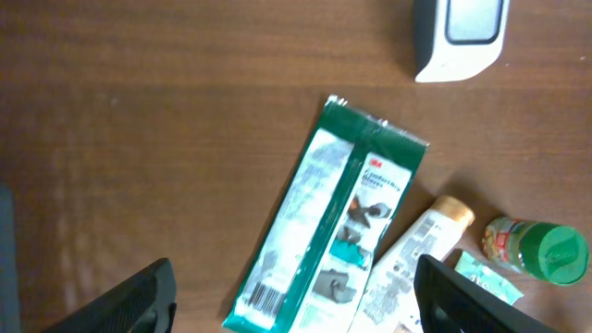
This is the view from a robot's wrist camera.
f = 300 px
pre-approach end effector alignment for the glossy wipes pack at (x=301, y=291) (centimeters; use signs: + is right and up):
[0.5, -21.3]
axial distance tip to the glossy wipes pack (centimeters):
17.9
